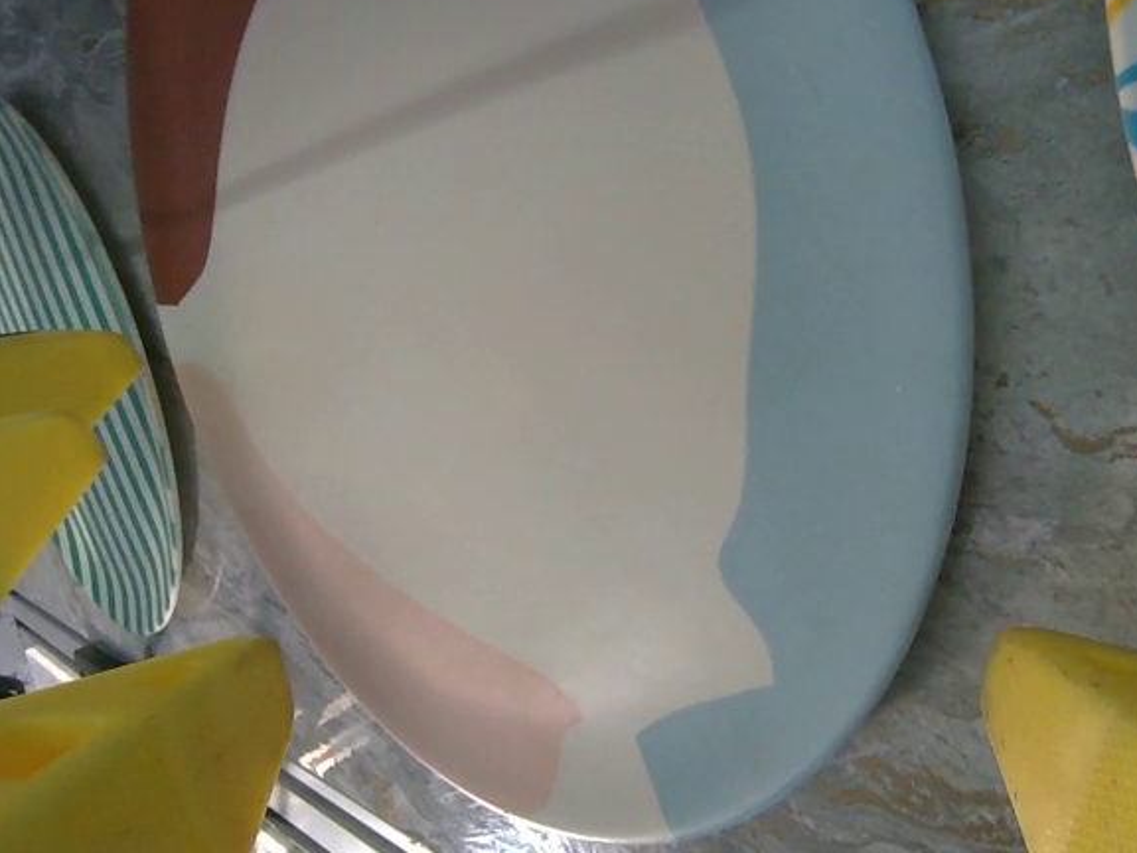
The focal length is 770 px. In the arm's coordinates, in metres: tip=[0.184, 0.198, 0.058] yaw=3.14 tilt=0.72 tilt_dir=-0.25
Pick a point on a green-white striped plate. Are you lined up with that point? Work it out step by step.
Green-white striped plate: pixel (56, 275)
Where the gripper would land, going straight down: (810, 538)
Error right in the picture ≈ -0.338 m
Error up in the picture ≈ 0.019 m
Picture right, in the arm's axes = (cos(yaw), sin(yaw)) = (cos(3.14), sin(3.14)) = (-1.000, 0.002)
Picture up, in the arm's axes = (-sin(yaw), cos(yaw)) = (-0.002, -1.000)
Move = error right * picture right + error up * picture up = -0.338 * (-1.000, 0.002) + 0.019 * (-0.002, -1.000) = (0.338, -0.020) m
Goal = tip + move = (0.184, 0.198) + (0.338, -0.020) = (0.522, 0.178) m
Length of the move = sqrt(0.338^2 + (-0.020)^2) = 0.339 m
Lined up (within 0.02 m)? 0.339 >= 0.02, so no
